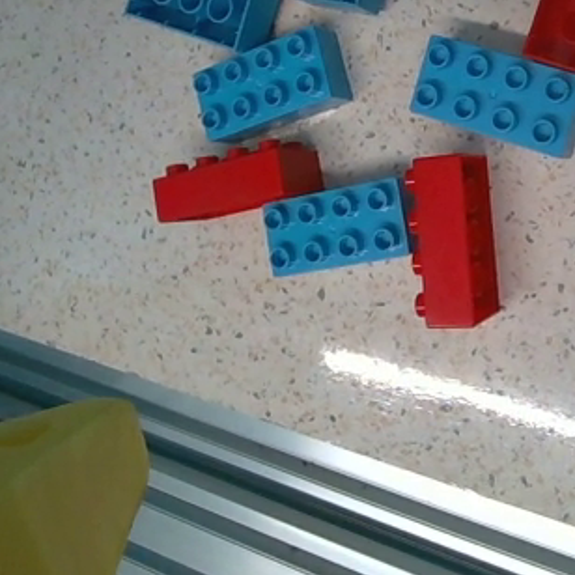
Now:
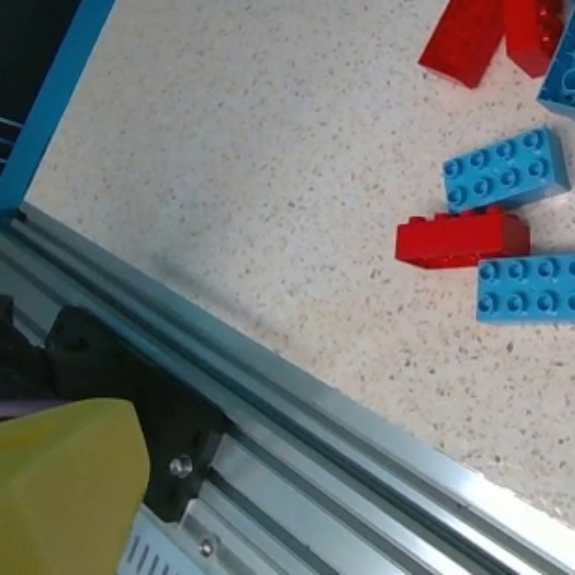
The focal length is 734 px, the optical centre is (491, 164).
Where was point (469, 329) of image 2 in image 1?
[271, 281]
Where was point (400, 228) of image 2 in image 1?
[157, 183]
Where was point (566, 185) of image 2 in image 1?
[348, 96]
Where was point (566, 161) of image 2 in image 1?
[345, 64]
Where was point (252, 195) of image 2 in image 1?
out of view
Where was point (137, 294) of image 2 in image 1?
out of view
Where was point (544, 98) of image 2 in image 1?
out of view
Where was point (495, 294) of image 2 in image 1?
[289, 243]
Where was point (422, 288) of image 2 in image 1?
[206, 242]
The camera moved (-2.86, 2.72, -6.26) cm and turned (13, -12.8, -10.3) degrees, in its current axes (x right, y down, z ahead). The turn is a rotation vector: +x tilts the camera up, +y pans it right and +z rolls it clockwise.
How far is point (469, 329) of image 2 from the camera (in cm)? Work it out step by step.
In image 1: (271, 281)
Lens distortion: small
Corrected for the turn = (271, 281) rotated by (-13, 12.8, 10.3) degrees = (401, 423)
Shift in y = 423 - 329 = 94 px
Pixels from centre = 423 - 164 = 259 px
Depth = (focal length * move down - pixels from centre * move ahead) / shift = (734 * 2.72 - 259 * (-6.26)) / 94 = (1996.48 - (-1621.34)) / 94 = 3617.82 / 94 = 38.5 cm
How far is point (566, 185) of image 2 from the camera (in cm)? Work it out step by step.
In image 1: (348, 96)
Lens distortion: small
Corrected for the turn = (348, 96) rotated by (-13, 12.8, 10.3) degrees = (513, 253)
Shift in y = 253 - 185 = 68 px
Pixels from centre = 253 - 164 = 89 px
Depth = (focal length * move down - pixels from centre * move ahead) / shift = (734 * 2.72 - 89 * (-6.26)) / 68 = (1996.48 - (-557.14)) / 68 = 2553.62 / 68 = 37.6 cm
